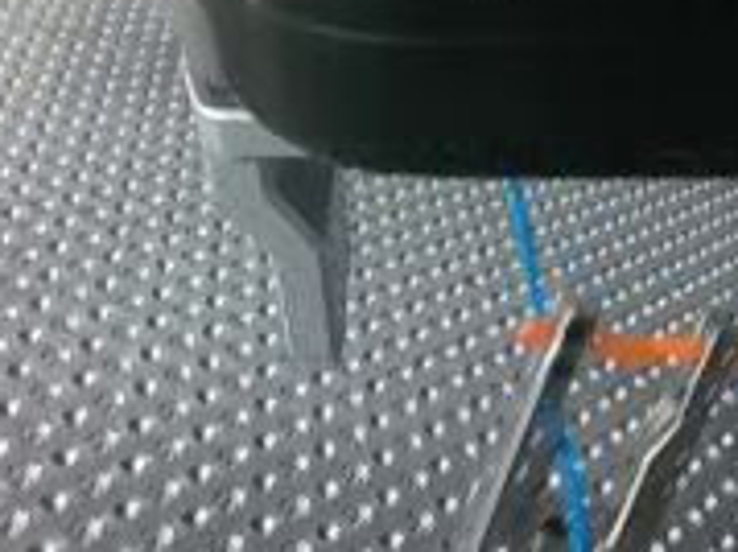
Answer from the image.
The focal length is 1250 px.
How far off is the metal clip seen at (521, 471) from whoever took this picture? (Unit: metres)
about 0.202 metres

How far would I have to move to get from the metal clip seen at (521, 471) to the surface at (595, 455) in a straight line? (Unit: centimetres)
about 25.6 centimetres

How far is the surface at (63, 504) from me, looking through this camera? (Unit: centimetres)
about 37.2 centimetres

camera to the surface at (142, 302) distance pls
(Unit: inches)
about 18.4 inches

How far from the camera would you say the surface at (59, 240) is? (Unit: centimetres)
about 49.1 centimetres

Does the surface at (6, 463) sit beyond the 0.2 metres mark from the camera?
yes

